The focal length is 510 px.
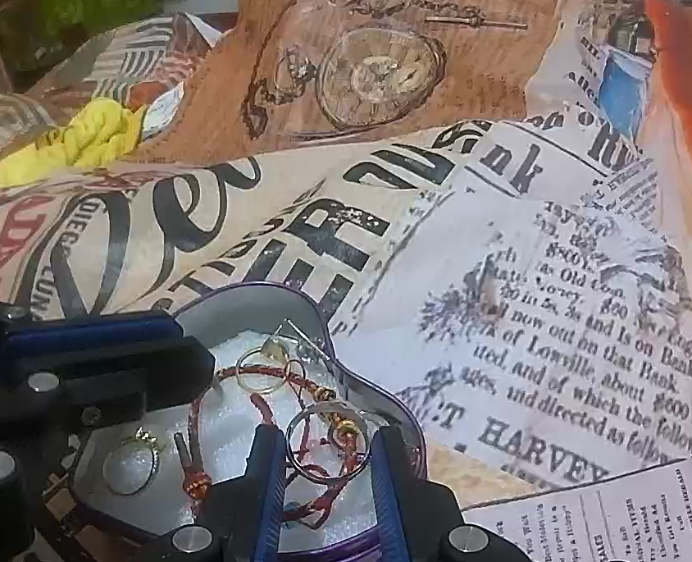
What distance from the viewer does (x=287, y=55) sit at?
48.1 cm

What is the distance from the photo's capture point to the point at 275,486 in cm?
9.4

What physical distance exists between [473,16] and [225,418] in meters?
0.469

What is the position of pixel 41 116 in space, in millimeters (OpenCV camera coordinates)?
(-559, -319, 785)

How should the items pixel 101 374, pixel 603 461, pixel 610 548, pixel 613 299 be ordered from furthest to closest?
pixel 613 299 > pixel 603 461 > pixel 610 548 > pixel 101 374

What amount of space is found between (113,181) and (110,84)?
2.056 ft

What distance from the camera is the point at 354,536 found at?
0.378 ft

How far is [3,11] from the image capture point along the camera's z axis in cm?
116.0

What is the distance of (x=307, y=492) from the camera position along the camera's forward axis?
0.127m

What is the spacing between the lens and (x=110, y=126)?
538mm

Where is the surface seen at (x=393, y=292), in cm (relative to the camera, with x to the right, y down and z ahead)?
(2.0, 0.5, 21.1)

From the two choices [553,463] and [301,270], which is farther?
[301,270]

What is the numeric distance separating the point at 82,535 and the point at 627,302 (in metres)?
0.224

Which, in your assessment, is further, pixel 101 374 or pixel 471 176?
pixel 471 176

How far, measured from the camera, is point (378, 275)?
214 mm

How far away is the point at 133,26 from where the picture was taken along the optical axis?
92.7cm

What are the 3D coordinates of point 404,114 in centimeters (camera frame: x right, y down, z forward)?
(5.2, -14.7, 42.9)

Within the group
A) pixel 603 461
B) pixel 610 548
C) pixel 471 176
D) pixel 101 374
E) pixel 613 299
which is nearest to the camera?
pixel 101 374

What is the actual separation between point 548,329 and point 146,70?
3.001 feet

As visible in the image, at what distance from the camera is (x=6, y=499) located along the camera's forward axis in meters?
0.061

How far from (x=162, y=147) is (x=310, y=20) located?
212 mm

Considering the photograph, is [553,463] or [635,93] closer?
[553,463]

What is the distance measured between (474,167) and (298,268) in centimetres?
11.5
